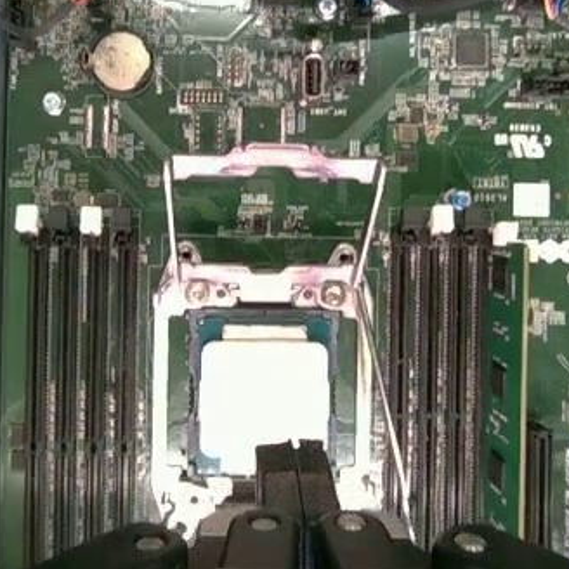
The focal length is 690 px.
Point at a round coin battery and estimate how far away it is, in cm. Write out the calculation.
Pixel: (120, 58)
Opposite edges: (98, 38), (146, 86)
Size in pixels = sqrt((146 - 98)**2 + (86 - 38)**2) = 68 px
Actual size ~ 2.3 cm
Depth = focal length * actual size / size in pixels = 690 * 2.3 / 68 = 23.3 cm
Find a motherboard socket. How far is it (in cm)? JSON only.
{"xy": [174, 361], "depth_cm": 23.6}
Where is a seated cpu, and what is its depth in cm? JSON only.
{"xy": [266, 399], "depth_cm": 23.0}
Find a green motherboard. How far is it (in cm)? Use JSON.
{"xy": [224, 101], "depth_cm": 24.1}
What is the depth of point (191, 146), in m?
0.240
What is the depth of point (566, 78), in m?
0.235
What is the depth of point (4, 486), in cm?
23.4
